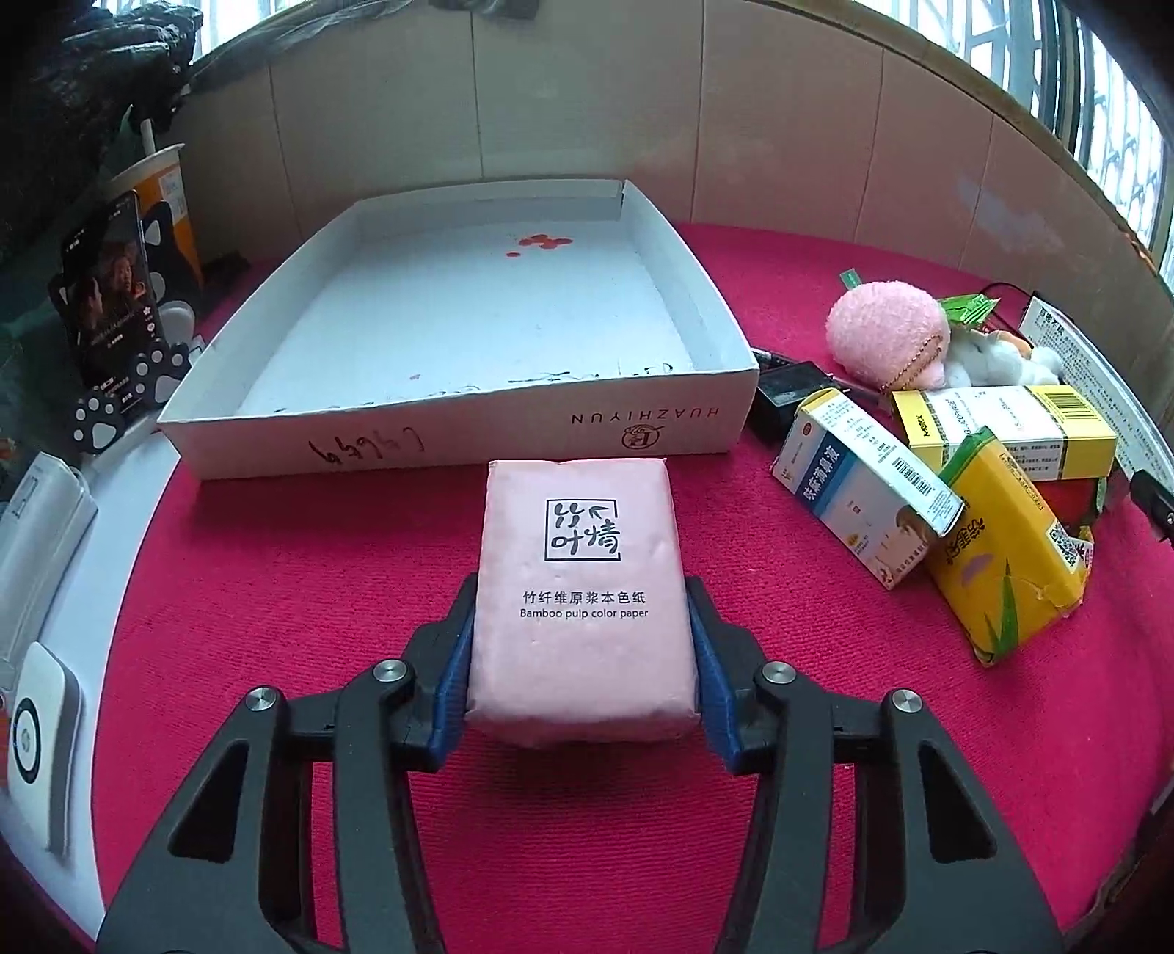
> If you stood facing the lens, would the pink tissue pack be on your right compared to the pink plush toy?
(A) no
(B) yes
B
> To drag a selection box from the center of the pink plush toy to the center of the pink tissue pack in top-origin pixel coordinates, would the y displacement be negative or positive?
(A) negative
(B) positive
B
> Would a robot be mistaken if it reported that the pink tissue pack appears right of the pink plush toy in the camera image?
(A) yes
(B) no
A
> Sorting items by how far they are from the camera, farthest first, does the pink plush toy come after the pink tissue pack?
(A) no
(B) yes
A
